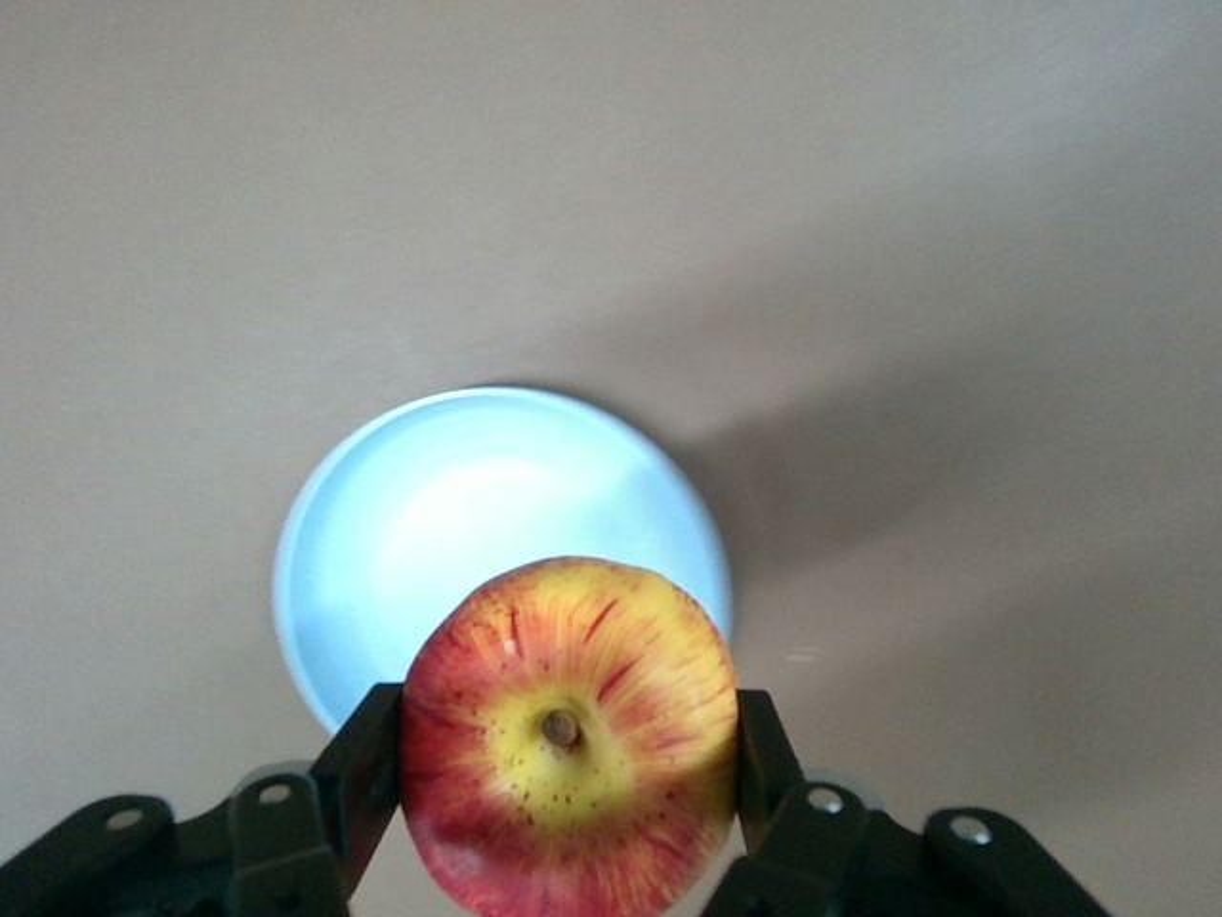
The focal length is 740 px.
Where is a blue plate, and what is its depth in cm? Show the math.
Location: (459, 516)
Endpoints: (273, 588), (693, 492)
Size in pixels = sqrt((693 - 273)^2 + (588 - 492)^2) = 431 px
Physical size ≈ 19.2 cm
Distance = focal length * physical size / size in pixels = 740 * 19.2 / 431 = 33.0 cm
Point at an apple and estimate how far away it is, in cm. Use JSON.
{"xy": [568, 738], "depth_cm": 13.2}
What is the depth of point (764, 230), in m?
0.322
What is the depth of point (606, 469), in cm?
33.1
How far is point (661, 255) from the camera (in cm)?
32.5
